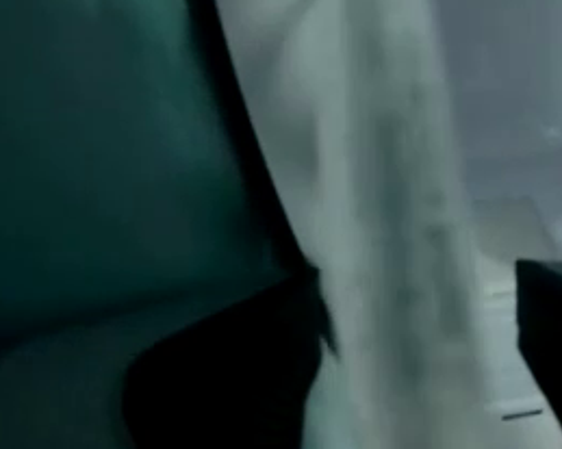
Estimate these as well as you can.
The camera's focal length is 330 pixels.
Query: Please compare pixel (x=506, y=135) and pixel (x=524, y=22) and say which is nearer to the camera. Tell me briefly.
Result: In the depth comparison of pixel (x=506, y=135) and pixel (x=524, y=22), the closer one is pixel (x=524, y=22).
Query: From pixel (x=539, y=87), how far is pixel (x=506, y=391)? [inches] Tell me briefly.
Result: distance from pixel (x=539, y=87) to pixel (x=506, y=391) is roughly 11.3 inches
Query: Now determine: pixel (x=506, y=391) or pixel (x=539, y=87), which is farther from the camera? Tell me briefly.
Result: Of pixel (x=506, y=391) and pixel (x=539, y=87), the one sitting further away is pixel (x=539, y=87).
Query: Could you work out the distance between pixel (x=524, y=22) and pixel (x=545, y=74)? [inches] Tell me briefly.
Result: The vector from pixel (x=524, y=22) to pixel (x=545, y=74) has a length of 2.4 inches.
Query: Pixel (x=456, y=40) — depth? [inches] Tell me briefly.
Result: The distance between the lens and pixel (x=456, y=40) is 10.2 inches.
Query: Guess how far pixel (x=465, y=94) is from the lens. [inches] Tell me briefly.
Result: Pixel (x=465, y=94) is at a depth of 11.4 inches.
Query: Find the distance between pixel (x=465, y=94) and pixel (x=456, y=40). [inches] Tell me briefly.
Result: From pixel (x=465, y=94) to pixel (x=456, y=40) it is 2.5 inches.
